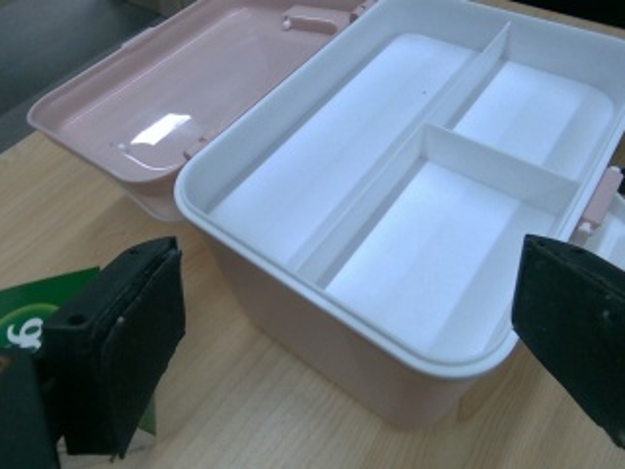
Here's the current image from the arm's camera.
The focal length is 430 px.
### Tell which is farther away: the spot at pixel (260,370) or the spot at pixel (243,69).
a. the spot at pixel (243,69)
b. the spot at pixel (260,370)
a

### is the camera less than 50 cm away from the spot at pixel (456,165)
a. Yes
b. No
a

### Along the viewing direction, how far away is the spot at pixel (192,165)?
a. 6.6 cm
b. 20.1 cm
c. 11.5 cm
d. 3.7 cm
b

### How far from the camera would you say the spot at pixel (518,67) is?
a. 42.1 cm
b. 65.8 cm
c. 27.0 cm
c

### If I'm looking through this camera, how far away is the spot at pixel (55,223)?
a. 35.8 cm
b. 70.1 cm
a

### how far is it the spot at pixel (260,370) to the spot at pixel (518,67)
a. 36.2 cm
b. 25.4 cm
c. 17.8 cm
b

